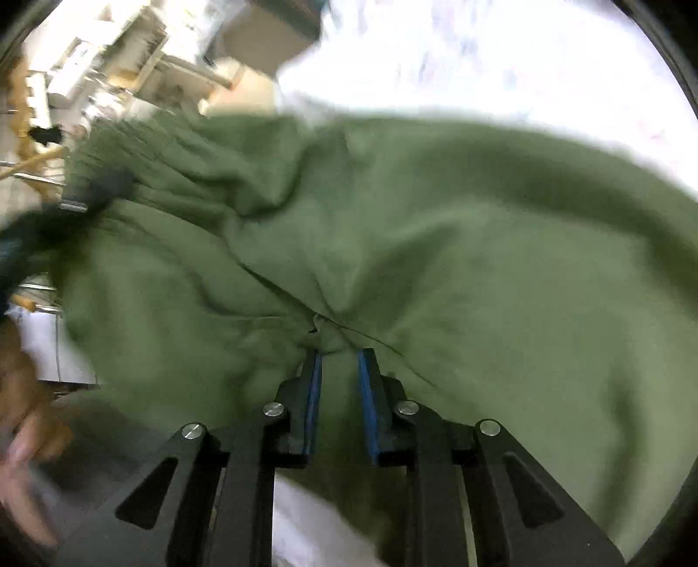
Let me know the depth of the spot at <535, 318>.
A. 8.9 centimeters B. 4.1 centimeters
A
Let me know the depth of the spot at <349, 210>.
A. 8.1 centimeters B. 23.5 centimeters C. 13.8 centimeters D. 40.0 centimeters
C
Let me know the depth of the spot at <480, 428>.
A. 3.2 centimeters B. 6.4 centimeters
B
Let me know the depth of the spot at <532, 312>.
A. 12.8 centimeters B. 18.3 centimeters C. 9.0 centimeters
C
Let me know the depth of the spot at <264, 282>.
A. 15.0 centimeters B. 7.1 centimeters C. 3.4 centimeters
A
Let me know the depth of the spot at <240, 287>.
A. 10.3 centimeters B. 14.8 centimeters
B
